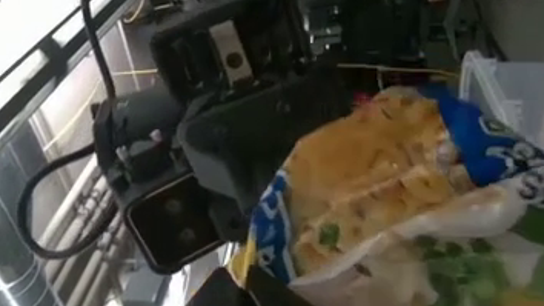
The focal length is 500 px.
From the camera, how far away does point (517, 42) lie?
11.422ft

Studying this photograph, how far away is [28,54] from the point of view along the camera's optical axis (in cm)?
210.5

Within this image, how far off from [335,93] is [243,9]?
0.150 feet

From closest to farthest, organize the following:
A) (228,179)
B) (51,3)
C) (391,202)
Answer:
(391,202) → (228,179) → (51,3)

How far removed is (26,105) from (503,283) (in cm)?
213.1

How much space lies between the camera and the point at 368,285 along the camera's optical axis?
0.367ft

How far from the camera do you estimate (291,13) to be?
194mm

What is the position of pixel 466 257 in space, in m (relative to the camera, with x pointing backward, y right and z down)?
(-0.115, 0.042, 0.023)

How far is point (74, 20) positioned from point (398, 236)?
8.817 ft

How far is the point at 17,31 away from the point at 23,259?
1.369m

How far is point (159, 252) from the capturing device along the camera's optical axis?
234mm

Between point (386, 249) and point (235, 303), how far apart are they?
0.045 metres

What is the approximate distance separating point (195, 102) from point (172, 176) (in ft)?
0.154

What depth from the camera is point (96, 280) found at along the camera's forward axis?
3660mm

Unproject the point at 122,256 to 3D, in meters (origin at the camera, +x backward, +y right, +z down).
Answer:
(-4.066, -1.280, 0.876)

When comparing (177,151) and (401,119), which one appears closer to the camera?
(401,119)

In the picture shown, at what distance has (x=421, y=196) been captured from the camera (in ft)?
0.413

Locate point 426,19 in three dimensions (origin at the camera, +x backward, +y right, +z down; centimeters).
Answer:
(-458.6, 128.0, -112.0)

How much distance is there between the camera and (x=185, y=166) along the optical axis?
0.761 feet

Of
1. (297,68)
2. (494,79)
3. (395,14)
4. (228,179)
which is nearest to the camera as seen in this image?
(228,179)

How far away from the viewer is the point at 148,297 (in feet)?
12.640

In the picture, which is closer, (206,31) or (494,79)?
(206,31)

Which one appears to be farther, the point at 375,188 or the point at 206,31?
the point at 206,31
